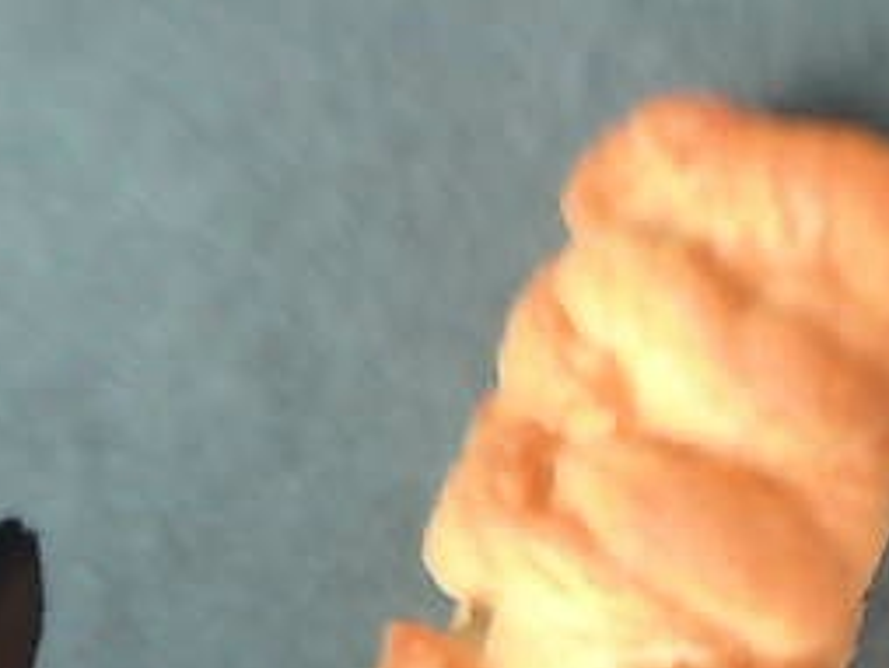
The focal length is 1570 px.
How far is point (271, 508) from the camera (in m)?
0.248
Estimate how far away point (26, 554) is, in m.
0.121
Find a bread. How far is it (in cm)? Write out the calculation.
Position in the image: (670, 498)
Edges: (459, 457), (866, 584)
Apparent span = sqrt((866 - 459)^2 + (584 - 457)^2) = 426 px
Real span: about 5.5 cm
Distance from the camera = focal length * real span / apparent span = 1570 * 5.5 / 426 = 20.3 cm
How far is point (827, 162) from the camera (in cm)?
20.7
